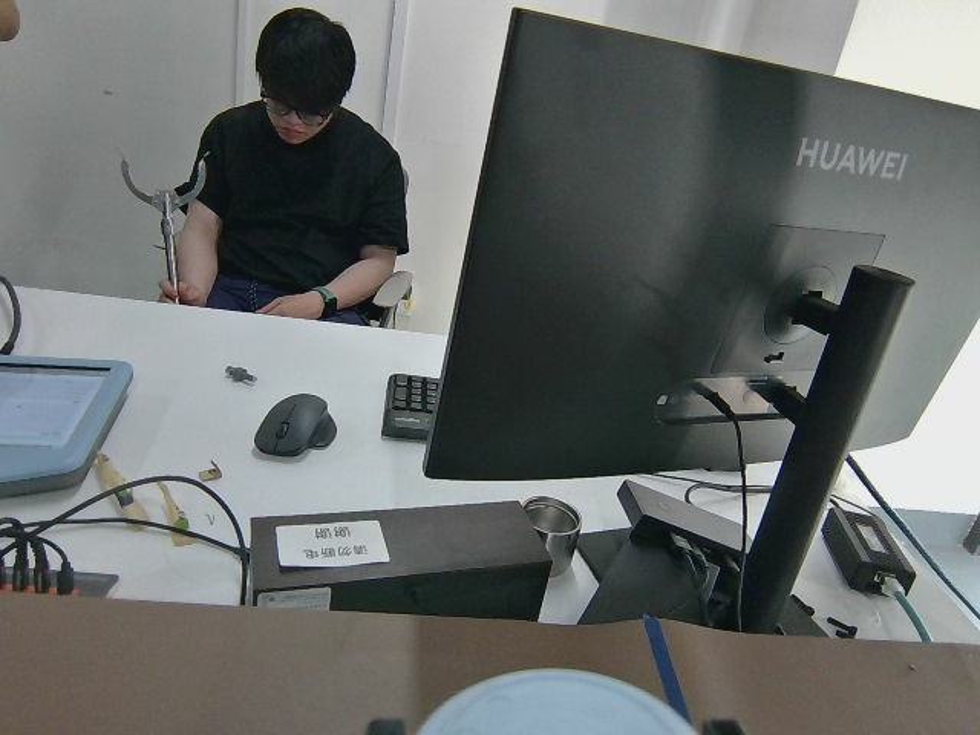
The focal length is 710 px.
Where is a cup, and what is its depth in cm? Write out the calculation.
Location: (556, 521)
Edges: (545, 497), (570, 559)
Apparent span = sqrt((570 - 545)^2 + (559 - 497)^2) = 67 px
Physical span ≈ 6.2 cm
Depth = focal length * physical span / apparent span = 710 * 6.2 / 67 = 65.7 cm
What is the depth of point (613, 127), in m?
0.42
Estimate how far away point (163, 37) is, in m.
1.97
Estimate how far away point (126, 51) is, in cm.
197.7
